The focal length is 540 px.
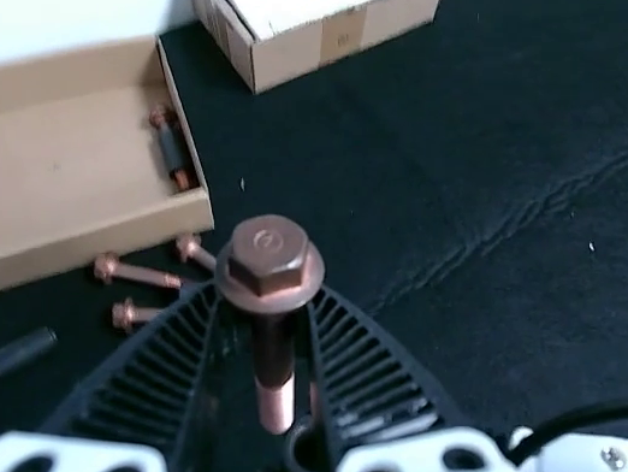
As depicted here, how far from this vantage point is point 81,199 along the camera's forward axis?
354 millimetres

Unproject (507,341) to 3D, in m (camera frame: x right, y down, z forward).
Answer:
(0.117, 0.064, 0.333)

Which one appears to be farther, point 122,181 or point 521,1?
point 521,1

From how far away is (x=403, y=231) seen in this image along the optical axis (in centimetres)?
36.7

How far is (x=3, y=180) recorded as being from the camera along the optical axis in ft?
1.18

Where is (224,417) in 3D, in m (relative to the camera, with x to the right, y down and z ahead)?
(-0.050, 0.101, 0.308)

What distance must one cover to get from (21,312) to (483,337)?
0.912 feet

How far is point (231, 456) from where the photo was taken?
29.8 centimetres

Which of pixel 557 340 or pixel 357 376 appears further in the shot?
pixel 557 340

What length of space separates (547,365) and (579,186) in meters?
0.14

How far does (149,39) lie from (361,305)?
236 millimetres

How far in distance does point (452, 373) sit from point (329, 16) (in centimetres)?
26.4

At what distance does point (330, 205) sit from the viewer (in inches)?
14.77

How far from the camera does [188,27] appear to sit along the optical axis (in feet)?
1.49

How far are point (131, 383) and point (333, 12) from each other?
0.36 m

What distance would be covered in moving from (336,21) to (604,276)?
25.9 cm

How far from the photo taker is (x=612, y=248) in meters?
0.37

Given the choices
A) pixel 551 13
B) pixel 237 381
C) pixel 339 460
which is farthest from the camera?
pixel 551 13

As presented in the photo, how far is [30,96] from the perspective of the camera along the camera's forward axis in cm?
38.1

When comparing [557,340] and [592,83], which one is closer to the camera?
[557,340]

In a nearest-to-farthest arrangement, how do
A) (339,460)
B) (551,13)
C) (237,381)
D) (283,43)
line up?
1. (339,460)
2. (237,381)
3. (283,43)
4. (551,13)

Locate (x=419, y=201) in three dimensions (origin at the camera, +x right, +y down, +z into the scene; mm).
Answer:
(73, -24, 379)

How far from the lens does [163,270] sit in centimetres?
33.9
